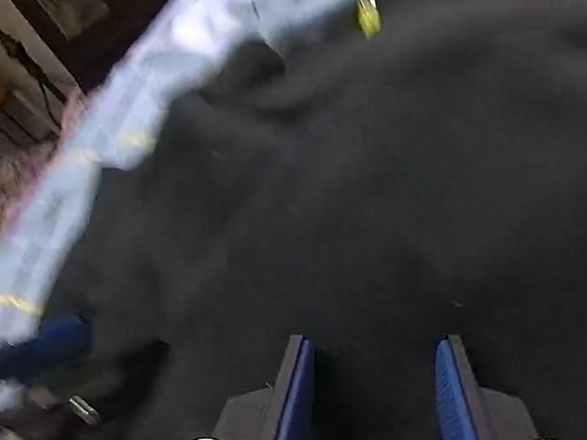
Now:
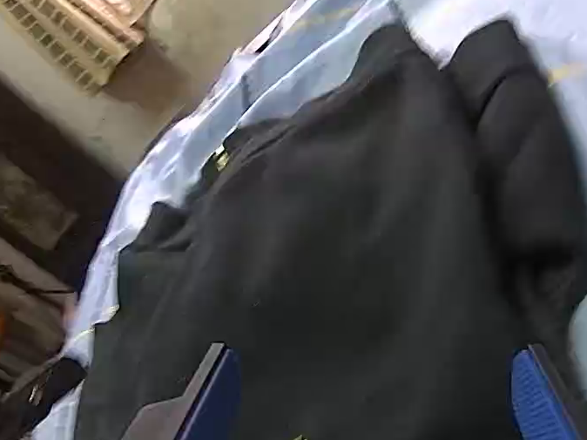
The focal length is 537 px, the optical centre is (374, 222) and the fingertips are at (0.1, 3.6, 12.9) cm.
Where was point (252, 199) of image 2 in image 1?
[452, 100]
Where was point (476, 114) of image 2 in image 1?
out of view
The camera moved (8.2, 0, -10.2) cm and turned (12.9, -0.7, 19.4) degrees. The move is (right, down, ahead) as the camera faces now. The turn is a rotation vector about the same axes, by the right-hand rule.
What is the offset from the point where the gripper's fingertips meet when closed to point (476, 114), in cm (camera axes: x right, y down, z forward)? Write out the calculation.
Same point in image 1: out of view, so can't triangulate
Estimated depth ≈ 22.7 cm
Right of the camera ≈ 4.5 cm
Down from the camera ≈ -4.7 cm
Offset = (right, down, depth) − fingertips = (4.5, -4.7, 22.7) − (0.1, 3.6, 12.9) = (4.4, -8.3, 9.8) cm
Between the fingers? no
